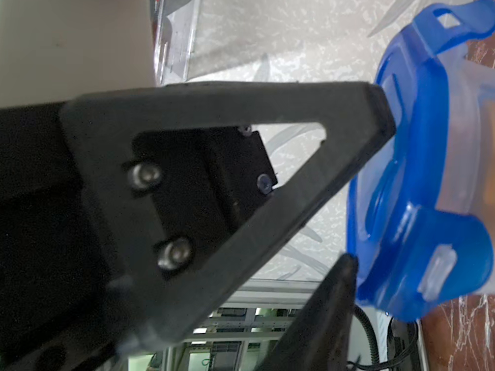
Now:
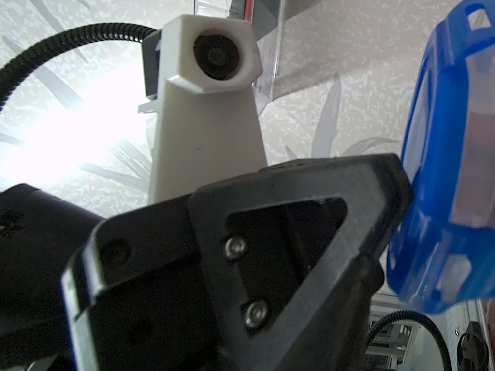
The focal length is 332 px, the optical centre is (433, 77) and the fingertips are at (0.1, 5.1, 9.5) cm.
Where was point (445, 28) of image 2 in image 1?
[412, 25]
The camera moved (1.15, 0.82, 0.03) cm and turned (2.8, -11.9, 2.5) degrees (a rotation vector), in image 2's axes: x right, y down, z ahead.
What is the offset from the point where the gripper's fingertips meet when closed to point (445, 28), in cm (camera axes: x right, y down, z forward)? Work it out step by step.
In image 1: (412, 25)
Lens distortion: small
Without the rotation = (412, 25) rotated by (-2.8, 11.9, -2.5) degrees = (479, 41)
Disparity in x = 479 - 445 = 34 px
Pixels from centre = 479 - 433 = 46 px
Depth = (focal length * move right - pixels from centre * move ahead) / disparity = (332 * 1.15 - 46 * 0.03) / 34 = (381.8 - 1.38) / 34 = 380.42 / 34 = 11.2 cm
Right of the camera = (x - centre x) * depth / focal length = (445 - 433) * 11.2 / 332 = 0.4 cm
Down from the camera = (y - centre y) * depth / focal length = (28 - 77) * 11.2 / 332 = -1.7 cm
From the fingertips = (right, down, depth) - fingertips = (0.4, -1.7, 11.2) - (0.1, 5.1, 9.5) = (0.3, -6.8, 1.7) cm
Would the fingertips close on that exact spot? no
